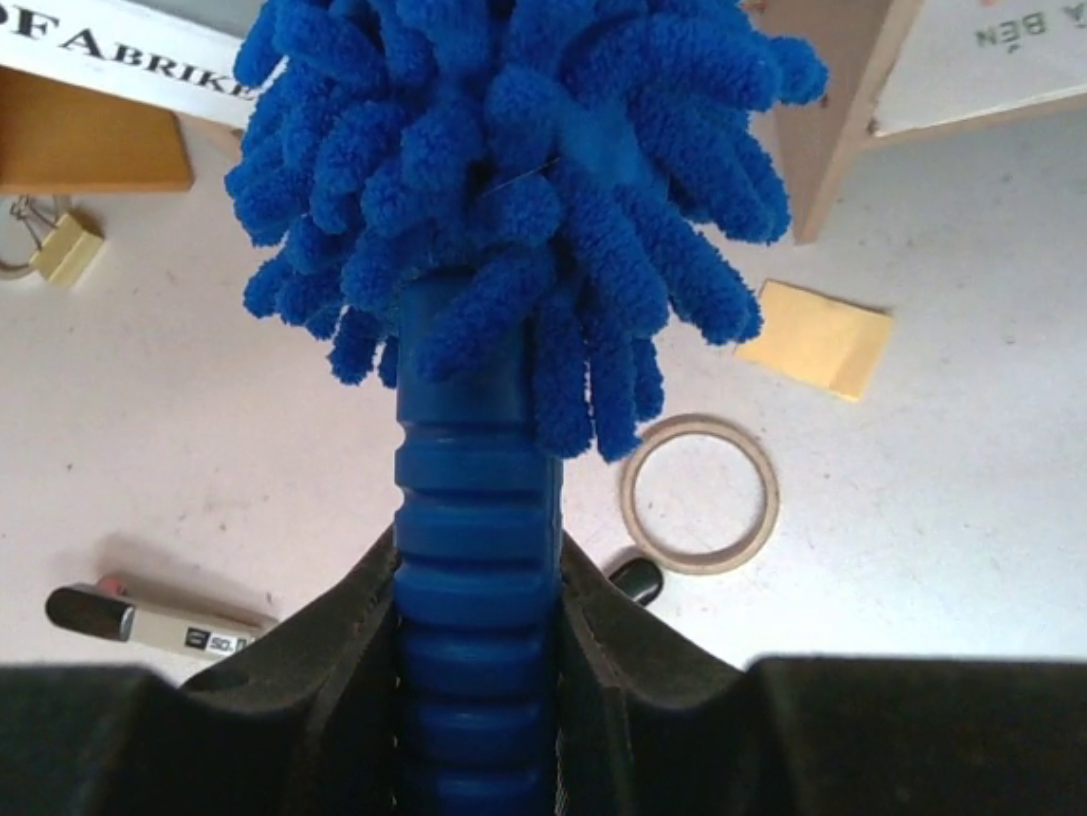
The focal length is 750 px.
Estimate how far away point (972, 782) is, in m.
0.031
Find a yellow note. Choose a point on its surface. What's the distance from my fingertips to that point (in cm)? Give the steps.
Where the fingertips would meet: pixel (475, 538), depth ≈ 14.9 cm
Yellow note: pixel (818, 340), depth ≈ 44.2 cm
Forward = object depth − fingertip depth = 44.2 − 14.9 = 29.3 cm
Right of the fingertips ≈ 20.1 cm
Down from the fingertips ≈ -8.2 cm
Distance = √(forward² + right² + down²) = √(29.3² + 20.1² + (-8.2)²) = 36.5 cm
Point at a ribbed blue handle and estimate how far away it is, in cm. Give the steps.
Location: (477, 520)
Edges: (395, 591), (558, 591)
Apparent span = 558 − 395 = 163 px
Real span ≈ 2.4 cm
Depth = focal length × real span / apparent span = 750 × 2.4 / 163 = 11.0 cm
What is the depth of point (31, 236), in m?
0.603
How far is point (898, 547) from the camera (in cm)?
42.4
